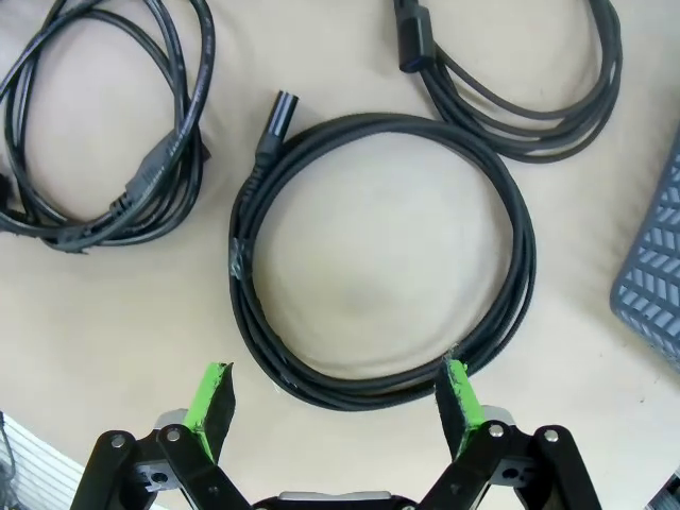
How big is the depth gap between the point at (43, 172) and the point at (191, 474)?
It's 9.7 cm farther away.
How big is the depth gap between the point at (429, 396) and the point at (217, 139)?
It's 4.6 cm farther away.
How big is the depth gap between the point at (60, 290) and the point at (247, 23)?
It's 2.9 cm farther away.
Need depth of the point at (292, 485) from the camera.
24.3 cm.
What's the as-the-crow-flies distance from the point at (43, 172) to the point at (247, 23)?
About 14.9 cm apart.
